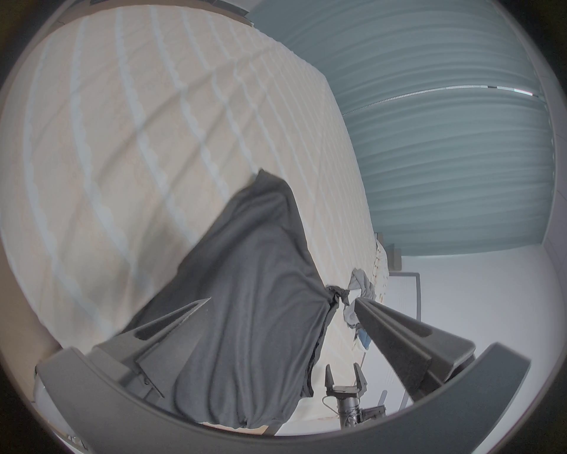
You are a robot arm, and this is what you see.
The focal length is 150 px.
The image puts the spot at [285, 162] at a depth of 0.330m.
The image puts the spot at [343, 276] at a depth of 0.570m.
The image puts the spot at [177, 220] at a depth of 0.159m.
